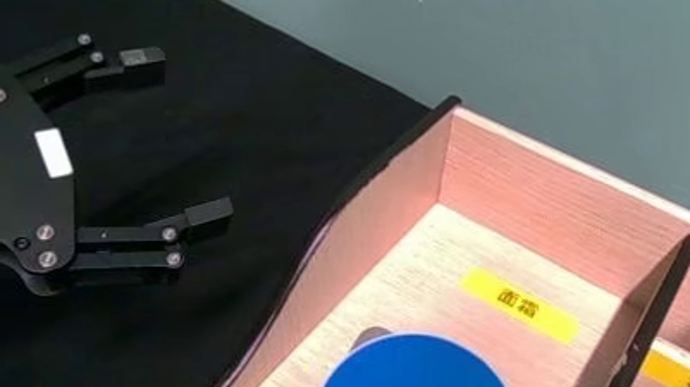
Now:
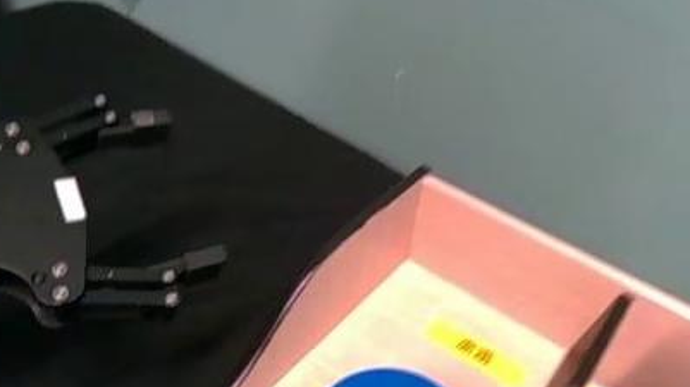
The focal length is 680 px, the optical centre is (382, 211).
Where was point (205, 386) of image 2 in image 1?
[225, 345]
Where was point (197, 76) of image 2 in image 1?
[204, 13]
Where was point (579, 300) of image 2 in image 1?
[637, 243]
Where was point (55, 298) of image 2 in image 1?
[43, 265]
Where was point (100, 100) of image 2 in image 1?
[84, 39]
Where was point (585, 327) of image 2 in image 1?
[645, 273]
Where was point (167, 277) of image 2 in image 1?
[168, 236]
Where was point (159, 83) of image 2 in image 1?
[164, 22]
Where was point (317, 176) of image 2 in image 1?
[336, 114]
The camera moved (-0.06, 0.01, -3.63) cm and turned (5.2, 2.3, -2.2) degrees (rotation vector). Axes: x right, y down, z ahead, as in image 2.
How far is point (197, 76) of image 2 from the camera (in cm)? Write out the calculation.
Match in image 1: (204, 13)
Lens distortion: small
Corrected for the turn = (204, 13) rotated by (-5.2, -2.3, 2.2) degrees = (185, 70)
Shift in x = 185 - 197 = -12 px
Pixels from centre = 185 - 382 = -197 px
Depth = (focal length × move right - pixels from centre × move ahead) / shift = (680 × (-0.06) - (-197) × (-3.63)) / (-12) = (-40.8 - 715.11) / (-12) = -755.91 / (-12) = 63.0 cm
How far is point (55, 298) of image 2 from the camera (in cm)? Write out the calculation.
Match in image 1: (43, 265)
Lens distortion: small
Corrected for the turn = (43, 265) rotated by (-5.2, -2.3, 2.2) degrees = (1, 315)
Shift in x = 1 - 55 = -54 px
Pixels from centre = 1 - 382 = -381 px
Depth = (focal length × move right - pixels from centre × move ahead) / shift = (680 × (-0.06) - (-381) × (-3.63)) / (-54) = (-40.8 - 1383.03) / (-54) = -1423.83 / (-54) = 26.4 cm
